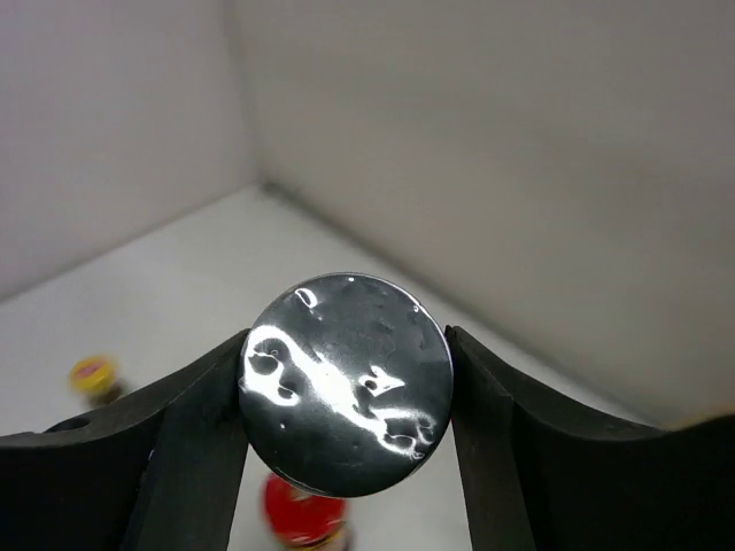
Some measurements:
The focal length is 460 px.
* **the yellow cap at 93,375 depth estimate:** 353 mm
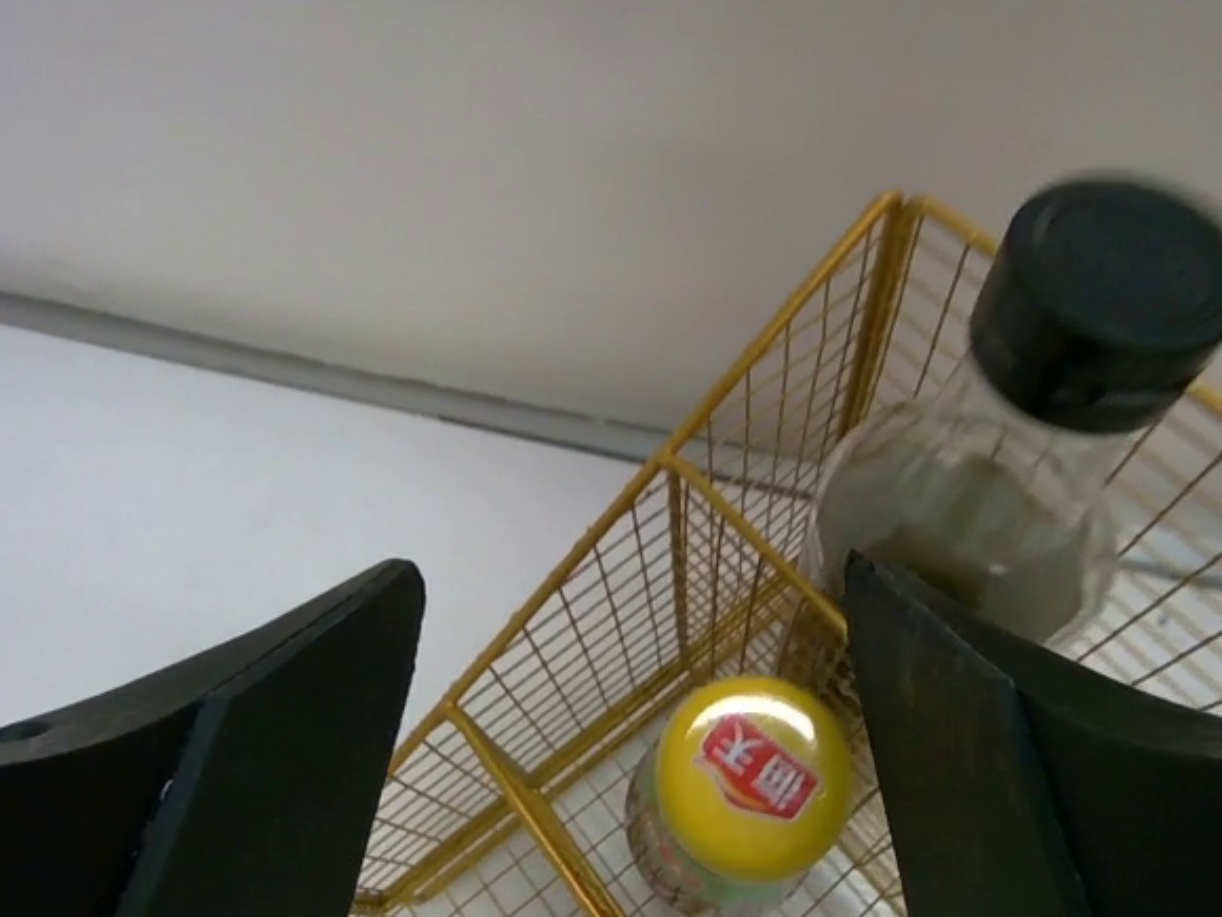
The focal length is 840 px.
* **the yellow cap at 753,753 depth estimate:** 139 mm
